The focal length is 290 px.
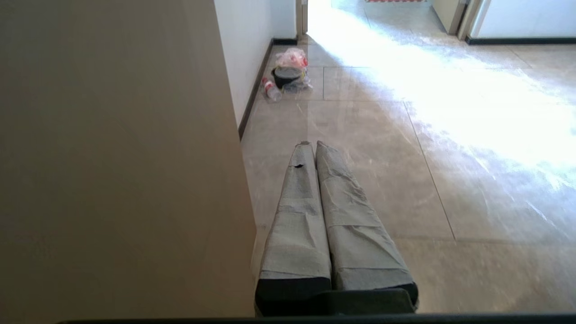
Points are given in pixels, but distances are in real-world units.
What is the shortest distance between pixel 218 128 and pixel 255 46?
1248mm

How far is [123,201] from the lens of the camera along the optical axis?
0.640ft

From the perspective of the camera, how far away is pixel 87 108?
6.38 inches

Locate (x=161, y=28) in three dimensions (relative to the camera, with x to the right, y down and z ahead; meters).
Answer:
(-0.107, -0.117, 0.248)

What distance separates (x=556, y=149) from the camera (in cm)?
117.5

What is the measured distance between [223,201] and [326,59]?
166.3 cm

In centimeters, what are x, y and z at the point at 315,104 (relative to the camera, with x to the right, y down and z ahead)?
(14.1, -31.5, 149.0)

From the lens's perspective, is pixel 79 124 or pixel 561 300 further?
pixel 561 300

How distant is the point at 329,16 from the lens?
2.582 meters

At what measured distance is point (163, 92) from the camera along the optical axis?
24.9cm

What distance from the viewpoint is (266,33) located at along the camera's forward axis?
1.868m

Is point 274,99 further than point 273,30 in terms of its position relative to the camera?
No

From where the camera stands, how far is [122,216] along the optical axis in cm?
19.6

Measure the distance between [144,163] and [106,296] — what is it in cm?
9.2

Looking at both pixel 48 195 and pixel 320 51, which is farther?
pixel 320 51

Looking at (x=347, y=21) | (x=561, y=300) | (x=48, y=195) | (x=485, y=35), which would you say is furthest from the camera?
(x=347, y=21)

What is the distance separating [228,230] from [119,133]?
325mm

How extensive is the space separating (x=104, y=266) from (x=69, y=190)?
0.057 metres

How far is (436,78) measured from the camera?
1.665m

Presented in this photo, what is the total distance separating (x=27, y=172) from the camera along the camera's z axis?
0.129m

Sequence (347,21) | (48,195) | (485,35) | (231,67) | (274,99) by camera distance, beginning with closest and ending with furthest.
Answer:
(48,195) → (231,67) → (274,99) → (485,35) → (347,21)

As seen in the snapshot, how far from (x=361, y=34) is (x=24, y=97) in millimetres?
2405

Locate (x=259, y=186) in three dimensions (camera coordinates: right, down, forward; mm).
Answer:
(-104, 76, 1074)
